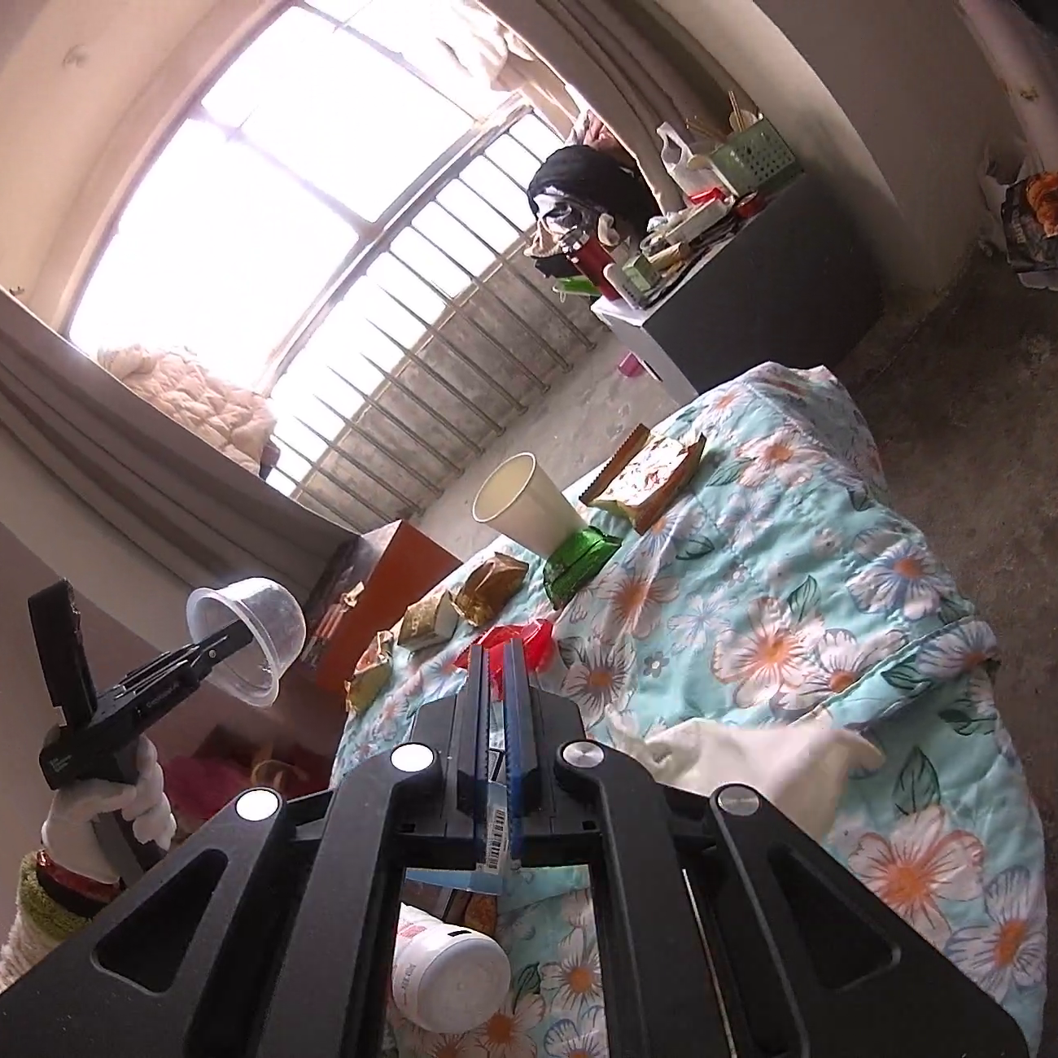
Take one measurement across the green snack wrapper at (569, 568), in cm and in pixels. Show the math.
Actual size ~ 6.8 cm
Edges: (546, 592), (604, 534)
Size in pixels = sqrt((604 - 546)**2 + (592 - 534)**2) = 82 px
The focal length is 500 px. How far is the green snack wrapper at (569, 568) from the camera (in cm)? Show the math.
Distance = focal length * actual size / size in pixels = 500 * 6.8 / 82 = 41.5 cm
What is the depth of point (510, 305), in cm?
209.9
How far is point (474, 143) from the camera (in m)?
1.657
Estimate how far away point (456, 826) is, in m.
0.067
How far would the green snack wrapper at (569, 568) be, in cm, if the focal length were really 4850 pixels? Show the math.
Distance = focal length * actual size / size in pixels = 4850 * 6.8 / 82 = 402.2 cm
